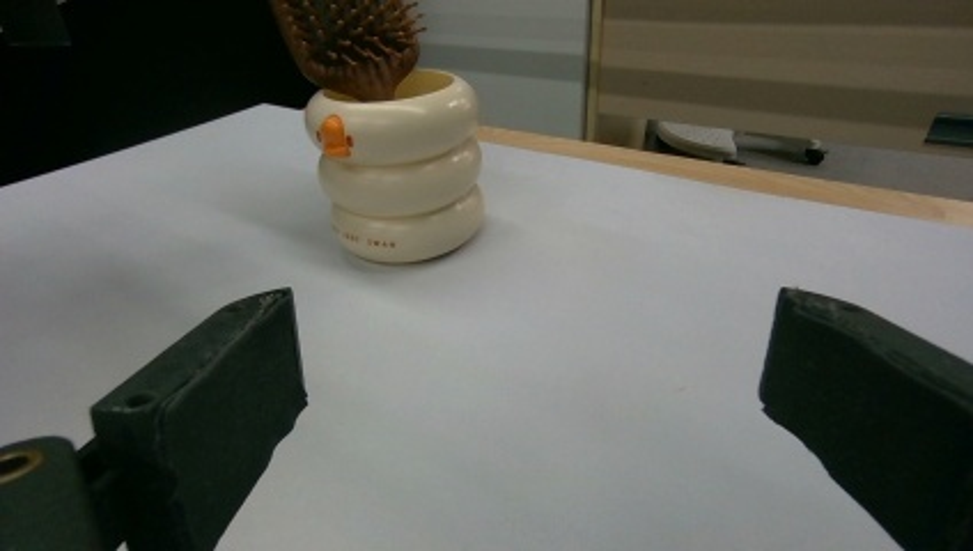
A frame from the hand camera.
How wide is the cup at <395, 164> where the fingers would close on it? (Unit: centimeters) About 9.7 cm across.
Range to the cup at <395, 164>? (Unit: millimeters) About 274 mm from the camera.
